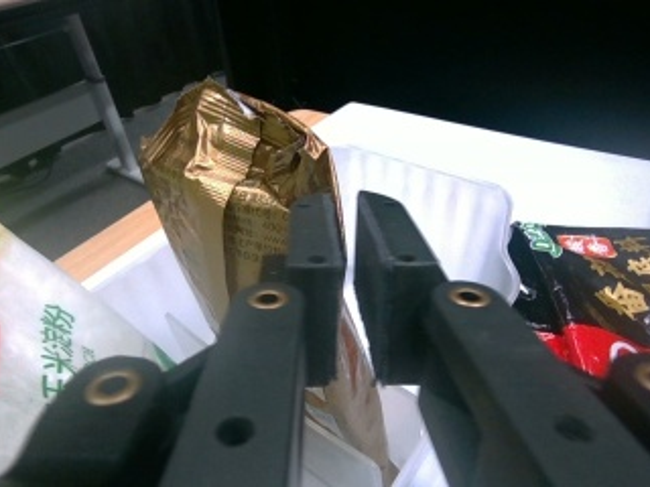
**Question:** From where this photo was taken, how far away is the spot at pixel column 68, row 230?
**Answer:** 1481 mm

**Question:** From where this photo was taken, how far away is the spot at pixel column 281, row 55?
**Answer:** 1357 mm

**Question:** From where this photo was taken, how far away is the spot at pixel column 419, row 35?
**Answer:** 1076 mm

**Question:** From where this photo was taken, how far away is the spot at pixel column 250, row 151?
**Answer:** 123 mm

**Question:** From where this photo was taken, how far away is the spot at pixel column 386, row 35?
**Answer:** 1135 mm

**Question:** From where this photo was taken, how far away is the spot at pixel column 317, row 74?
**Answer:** 1347 mm

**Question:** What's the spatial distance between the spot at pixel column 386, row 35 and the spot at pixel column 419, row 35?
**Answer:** 96 mm

